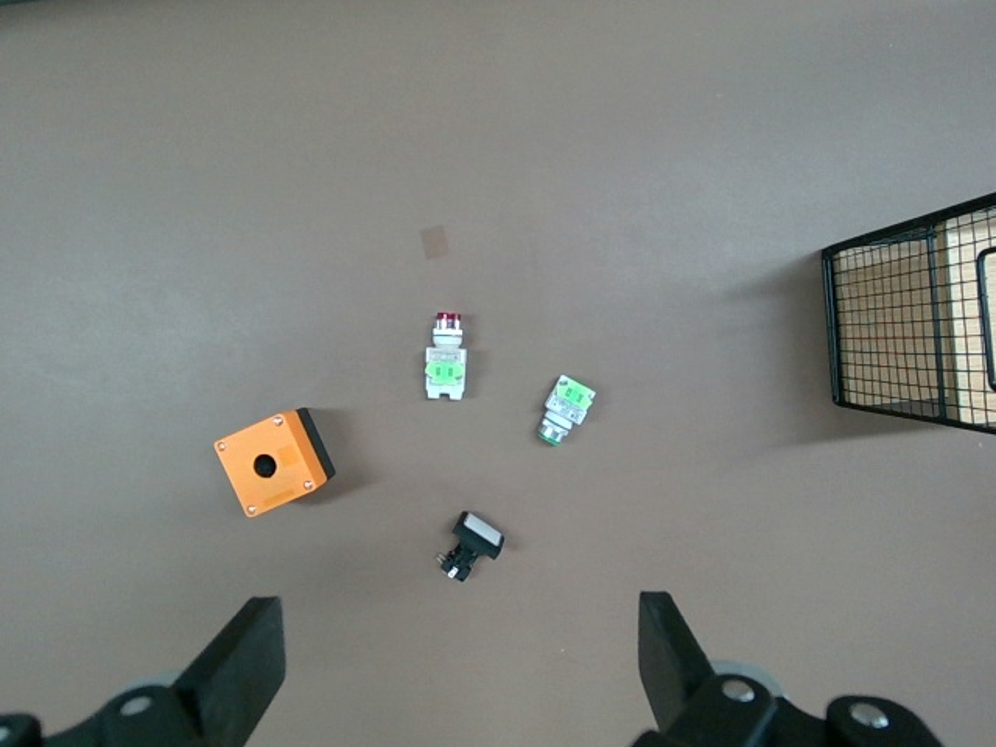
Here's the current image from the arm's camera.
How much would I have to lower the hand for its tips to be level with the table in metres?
0.443m
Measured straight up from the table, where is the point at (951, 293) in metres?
0.155m
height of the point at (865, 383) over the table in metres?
0.034m
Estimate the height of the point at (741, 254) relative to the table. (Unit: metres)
0.000m
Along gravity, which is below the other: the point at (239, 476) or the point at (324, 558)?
the point at (324, 558)
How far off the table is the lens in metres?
0.603m
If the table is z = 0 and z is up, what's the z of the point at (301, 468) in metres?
0.064m
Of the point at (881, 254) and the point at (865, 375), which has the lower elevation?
the point at (865, 375)
